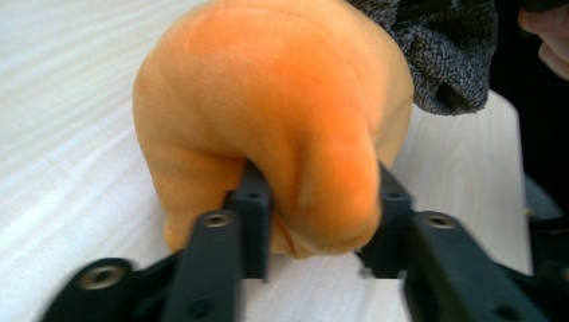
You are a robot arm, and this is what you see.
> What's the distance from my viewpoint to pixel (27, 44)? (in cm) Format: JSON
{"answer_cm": 19.0}
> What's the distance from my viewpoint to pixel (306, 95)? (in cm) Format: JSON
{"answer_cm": 7.1}
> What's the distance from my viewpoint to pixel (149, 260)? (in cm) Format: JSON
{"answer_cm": 13.7}
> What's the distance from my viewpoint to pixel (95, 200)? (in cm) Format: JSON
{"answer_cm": 14.7}
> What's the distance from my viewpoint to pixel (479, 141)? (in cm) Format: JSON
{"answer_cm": 29.1}
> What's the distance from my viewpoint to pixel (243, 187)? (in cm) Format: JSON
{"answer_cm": 7.9}
